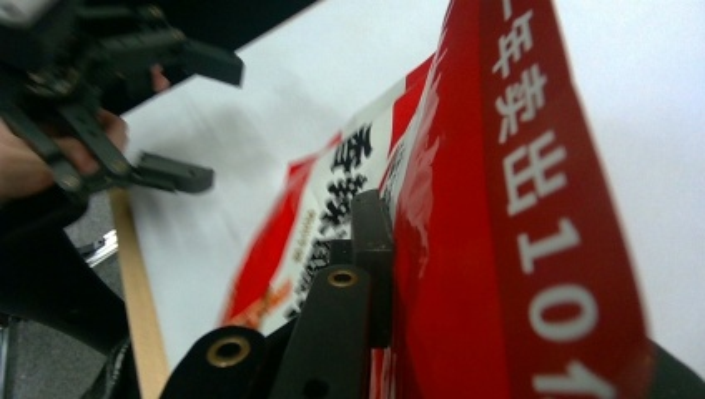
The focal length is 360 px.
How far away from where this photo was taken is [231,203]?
27.6 centimetres

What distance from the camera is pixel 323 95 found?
1.023 feet

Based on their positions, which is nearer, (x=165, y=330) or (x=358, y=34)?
(x=165, y=330)

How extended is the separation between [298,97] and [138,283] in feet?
0.639

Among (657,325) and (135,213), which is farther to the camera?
(135,213)

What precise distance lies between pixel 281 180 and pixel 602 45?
0.825 ft

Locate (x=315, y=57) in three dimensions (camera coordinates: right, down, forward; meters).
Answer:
(-0.035, -0.136, 0.345)

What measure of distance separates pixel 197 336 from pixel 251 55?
28.1cm

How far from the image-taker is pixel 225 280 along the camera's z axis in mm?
241

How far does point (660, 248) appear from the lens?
0.585 feet

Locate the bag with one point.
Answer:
[514,192]

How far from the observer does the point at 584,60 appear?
0.831ft

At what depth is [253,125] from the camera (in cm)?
31.8

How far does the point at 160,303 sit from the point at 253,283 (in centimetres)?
7.3

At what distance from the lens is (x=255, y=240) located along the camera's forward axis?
0.251 metres

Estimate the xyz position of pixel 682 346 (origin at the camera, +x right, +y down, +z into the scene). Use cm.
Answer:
(14.3, 6.4, 15.6)

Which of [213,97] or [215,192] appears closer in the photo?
[215,192]

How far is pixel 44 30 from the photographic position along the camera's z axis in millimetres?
185
